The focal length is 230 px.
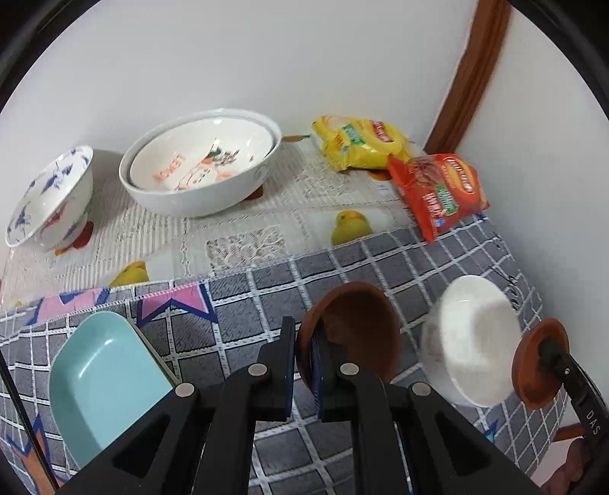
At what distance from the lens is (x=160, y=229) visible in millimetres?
202

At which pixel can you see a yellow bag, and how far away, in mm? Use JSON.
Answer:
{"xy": [357, 142], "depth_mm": 249}

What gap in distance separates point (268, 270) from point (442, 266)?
0.586ft

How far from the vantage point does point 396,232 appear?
22.5 cm

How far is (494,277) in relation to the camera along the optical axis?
214mm

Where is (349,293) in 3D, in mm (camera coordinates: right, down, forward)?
(25, 15, 115)

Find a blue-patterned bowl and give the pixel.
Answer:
(50, 198)

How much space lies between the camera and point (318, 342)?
96 mm

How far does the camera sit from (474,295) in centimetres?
15.8

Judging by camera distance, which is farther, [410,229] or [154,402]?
[410,229]

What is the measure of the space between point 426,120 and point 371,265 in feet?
1.285

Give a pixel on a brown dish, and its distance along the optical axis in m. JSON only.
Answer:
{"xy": [353, 331], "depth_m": 0.128}

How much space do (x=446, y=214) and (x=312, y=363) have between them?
0.216 metres

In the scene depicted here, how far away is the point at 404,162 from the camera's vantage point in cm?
22.9

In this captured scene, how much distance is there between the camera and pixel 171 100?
8.18 inches

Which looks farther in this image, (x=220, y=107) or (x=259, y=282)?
(x=220, y=107)

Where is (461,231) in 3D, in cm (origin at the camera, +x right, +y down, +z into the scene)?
(21.2, -4.2, 25.3)

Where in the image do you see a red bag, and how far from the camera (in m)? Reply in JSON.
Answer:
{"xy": [437, 190], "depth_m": 0.216}

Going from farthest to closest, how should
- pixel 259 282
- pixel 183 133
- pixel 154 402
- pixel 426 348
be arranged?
pixel 183 133, pixel 259 282, pixel 426 348, pixel 154 402

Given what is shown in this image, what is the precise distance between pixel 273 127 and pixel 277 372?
0.234 metres

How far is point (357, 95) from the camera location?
0.937 feet

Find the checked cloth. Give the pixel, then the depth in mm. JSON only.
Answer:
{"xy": [243, 304], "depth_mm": 171}
